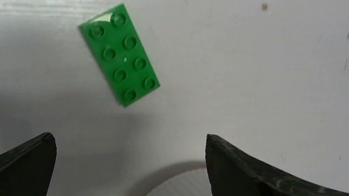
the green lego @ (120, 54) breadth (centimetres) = 3
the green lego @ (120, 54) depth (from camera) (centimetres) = 19
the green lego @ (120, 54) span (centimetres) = 6
